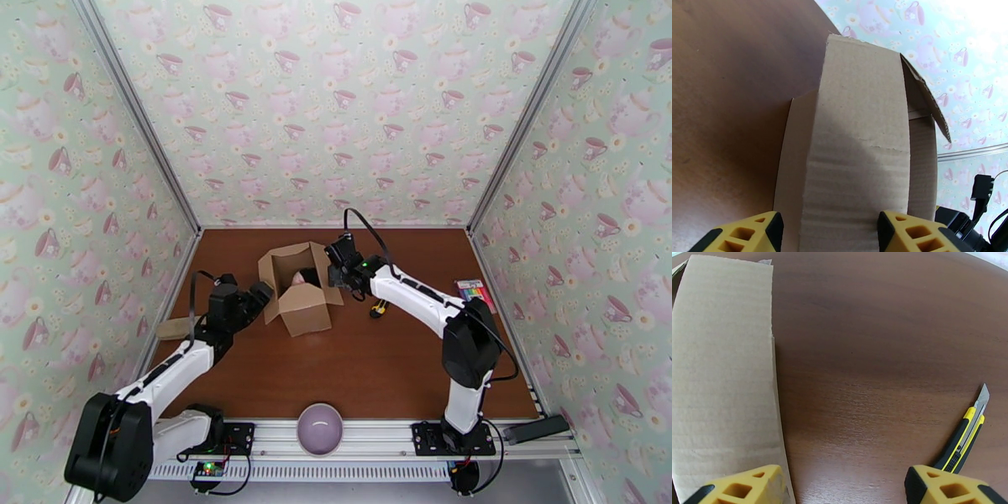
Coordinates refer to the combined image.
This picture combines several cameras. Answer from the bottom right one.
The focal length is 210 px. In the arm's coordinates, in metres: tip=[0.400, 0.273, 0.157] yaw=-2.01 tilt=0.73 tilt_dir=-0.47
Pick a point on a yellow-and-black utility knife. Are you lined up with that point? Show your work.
Yellow-and-black utility knife: at (966, 436)
Spot straight below the gripper: (848, 443)
Error right in the image ≈ 0.145 m
Error up in the image ≈ -0.001 m
Image right, in the arm's axes = (cos(yaw), sin(yaw)) = (cos(-2.01), sin(-2.01)) = (-0.425, -0.905)
Image up, in the arm's axes = (-sin(yaw), cos(yaw)) = (0.905, -0.425)
Move = error right × image right + error up × image up = 0.145 × (-0.425, -0.905) + (-0.001) × (0.905, -0.425) = (-0.063, -0.131) m
New position = tip + move = (0.400, 0.273) + (-0.063, -0.131) = (0.337, 0.142) m
Length of the move = √((-0.063)² + (-0.131)²) = 0.145 m
Lined up (within 0.02 m)? 0.145 ≥ 0.02, so no
